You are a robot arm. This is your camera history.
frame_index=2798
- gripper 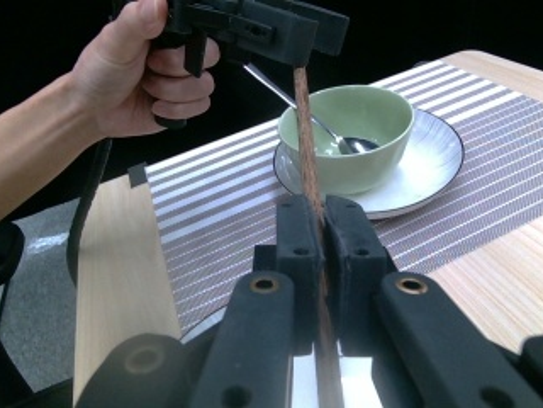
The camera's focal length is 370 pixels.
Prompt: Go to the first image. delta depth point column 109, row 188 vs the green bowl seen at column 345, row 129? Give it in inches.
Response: 2.9

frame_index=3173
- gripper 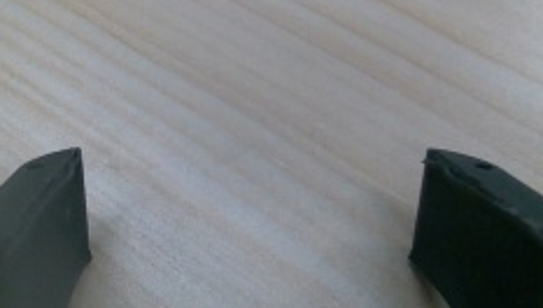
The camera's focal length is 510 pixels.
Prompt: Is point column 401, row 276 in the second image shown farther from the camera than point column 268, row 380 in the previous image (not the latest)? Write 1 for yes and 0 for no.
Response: 1

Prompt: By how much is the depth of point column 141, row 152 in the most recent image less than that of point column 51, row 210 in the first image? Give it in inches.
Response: 60.2

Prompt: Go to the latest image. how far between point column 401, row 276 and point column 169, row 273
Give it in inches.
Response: 1.9

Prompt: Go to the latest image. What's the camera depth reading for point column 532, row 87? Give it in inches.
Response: 5.3

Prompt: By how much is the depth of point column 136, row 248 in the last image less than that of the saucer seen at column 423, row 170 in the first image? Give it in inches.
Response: 10.0

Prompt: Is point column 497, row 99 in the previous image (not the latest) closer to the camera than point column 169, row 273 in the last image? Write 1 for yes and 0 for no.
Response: 0

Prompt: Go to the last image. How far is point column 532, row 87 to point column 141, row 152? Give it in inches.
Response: 3.9

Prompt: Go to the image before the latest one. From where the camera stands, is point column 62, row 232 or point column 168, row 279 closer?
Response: point column 168, row 279

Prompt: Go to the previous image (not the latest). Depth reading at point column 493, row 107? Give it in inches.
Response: 16.7

